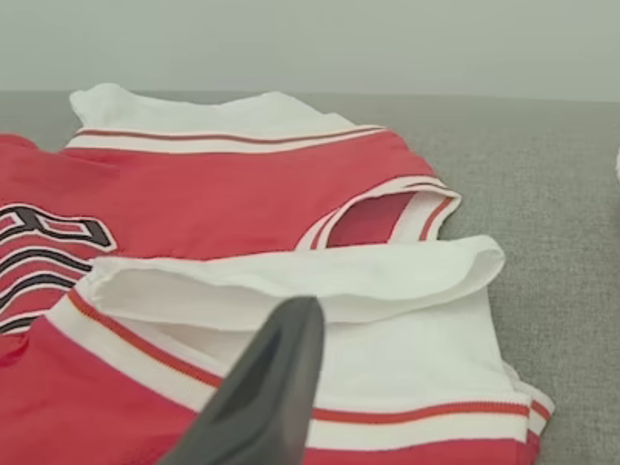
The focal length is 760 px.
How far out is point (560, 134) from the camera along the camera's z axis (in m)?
0.408

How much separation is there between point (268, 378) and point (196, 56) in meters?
0.691

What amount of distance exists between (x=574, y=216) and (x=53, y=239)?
0.693ft

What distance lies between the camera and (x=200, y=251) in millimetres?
318

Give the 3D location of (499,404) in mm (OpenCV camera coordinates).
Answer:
(51, 47, 201)

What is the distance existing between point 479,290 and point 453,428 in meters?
0.056

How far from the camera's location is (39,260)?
302 mm

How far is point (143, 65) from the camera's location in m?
0.774

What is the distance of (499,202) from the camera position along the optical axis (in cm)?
34.1

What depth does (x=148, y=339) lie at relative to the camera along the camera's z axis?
245 mm

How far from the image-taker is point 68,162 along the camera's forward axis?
375mm

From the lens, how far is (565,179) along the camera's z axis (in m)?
0.354

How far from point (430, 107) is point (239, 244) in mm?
195

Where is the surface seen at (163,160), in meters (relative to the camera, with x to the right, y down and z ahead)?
(-0.069, -0.035, 0.390)

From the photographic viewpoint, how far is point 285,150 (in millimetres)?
393

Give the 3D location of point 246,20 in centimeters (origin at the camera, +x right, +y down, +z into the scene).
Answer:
(-5.5, -19.2, 71.6)

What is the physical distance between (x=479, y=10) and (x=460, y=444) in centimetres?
52.1
